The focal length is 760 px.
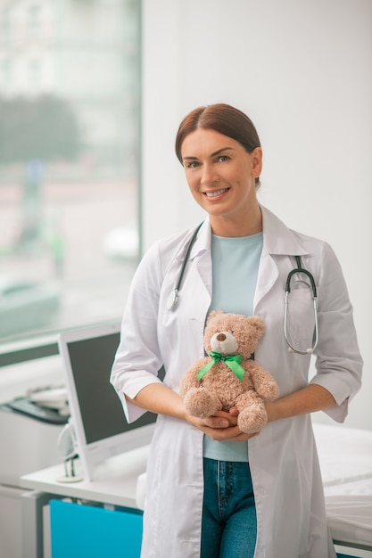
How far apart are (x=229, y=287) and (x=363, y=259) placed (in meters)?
1.63

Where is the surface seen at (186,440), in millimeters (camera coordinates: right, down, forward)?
(0, 335, 1576)

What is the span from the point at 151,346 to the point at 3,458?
1114mm

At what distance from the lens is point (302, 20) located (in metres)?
3.13

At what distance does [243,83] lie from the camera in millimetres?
3316

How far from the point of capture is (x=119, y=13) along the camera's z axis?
3.84 m

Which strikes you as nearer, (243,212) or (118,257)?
(243,212)

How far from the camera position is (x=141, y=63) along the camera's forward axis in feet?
12.5

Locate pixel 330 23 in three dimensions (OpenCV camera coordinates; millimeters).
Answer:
(584, -1033, 3078)

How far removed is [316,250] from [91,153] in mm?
2392

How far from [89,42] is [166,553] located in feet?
9.25

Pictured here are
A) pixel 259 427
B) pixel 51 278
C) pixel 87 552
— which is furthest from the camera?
pixel 51 278

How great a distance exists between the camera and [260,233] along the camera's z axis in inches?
65.1

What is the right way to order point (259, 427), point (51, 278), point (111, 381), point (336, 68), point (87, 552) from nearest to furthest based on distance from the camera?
point (259, 427) → point (111, 381) → point (87, 552) → point (336, 68) → point (51, 278)

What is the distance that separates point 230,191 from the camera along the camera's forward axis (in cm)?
155

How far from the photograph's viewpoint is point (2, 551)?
258cm

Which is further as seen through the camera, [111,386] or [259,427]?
[111,386]

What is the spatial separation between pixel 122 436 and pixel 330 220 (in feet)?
4.45

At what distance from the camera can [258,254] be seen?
63.8 inches

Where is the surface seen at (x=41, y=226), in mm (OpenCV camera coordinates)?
(-675, -244, 3559)

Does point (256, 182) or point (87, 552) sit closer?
point (256, 182)

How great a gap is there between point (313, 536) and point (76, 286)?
91.9 inches

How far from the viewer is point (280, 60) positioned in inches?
126
